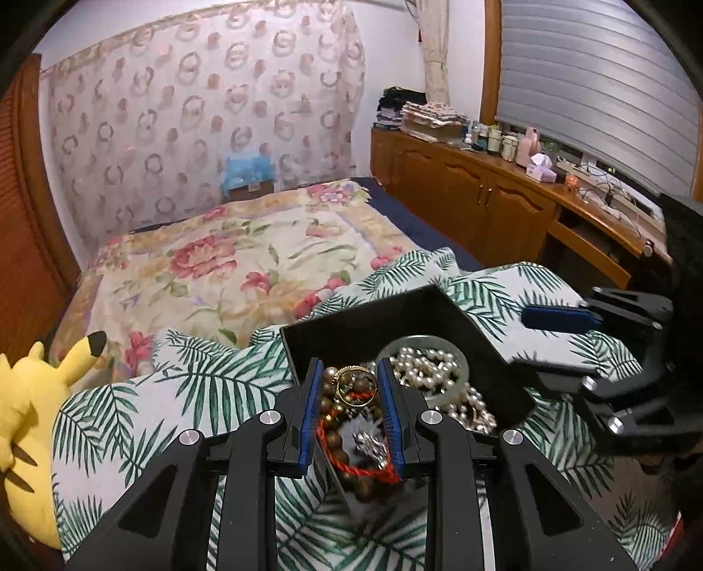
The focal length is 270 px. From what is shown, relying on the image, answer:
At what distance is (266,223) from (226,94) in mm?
1146

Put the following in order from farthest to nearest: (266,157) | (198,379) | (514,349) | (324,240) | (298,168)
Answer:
(298,168)
(266,157)
(324,240)
(514,349)
(198,379)

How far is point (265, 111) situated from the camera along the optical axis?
1.436 meters

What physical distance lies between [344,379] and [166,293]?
2.503 feet

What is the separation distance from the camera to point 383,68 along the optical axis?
58.88 inches

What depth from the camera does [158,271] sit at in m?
0.786

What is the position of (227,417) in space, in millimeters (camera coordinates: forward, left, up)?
(179, 96, -91)

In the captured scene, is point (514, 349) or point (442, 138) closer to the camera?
point (514, 349)

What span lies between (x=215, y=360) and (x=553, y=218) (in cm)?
127.7

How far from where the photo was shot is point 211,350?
0.484m

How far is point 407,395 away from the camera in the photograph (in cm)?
9.4

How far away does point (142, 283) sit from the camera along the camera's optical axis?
0.730 meters

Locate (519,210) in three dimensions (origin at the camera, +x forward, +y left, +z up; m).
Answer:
(1.046, -0.788, 0.415)

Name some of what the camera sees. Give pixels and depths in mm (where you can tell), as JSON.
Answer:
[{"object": "gold ring", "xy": [354, 387]}, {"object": "pearl necklace", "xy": [429, 367]}, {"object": "black jewelry box", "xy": [440, 310], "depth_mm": 209}, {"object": "yellow Pikachu plush", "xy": [31, 422]}, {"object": "red cord bracelet", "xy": [352, 466]}, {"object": "wooden sideboard", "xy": [483, 193], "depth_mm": 1201}]

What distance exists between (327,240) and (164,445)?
32.51 inches

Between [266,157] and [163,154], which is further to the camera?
[266,157]

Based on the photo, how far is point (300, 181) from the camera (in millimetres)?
1844

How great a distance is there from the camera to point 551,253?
104.7 centimetres
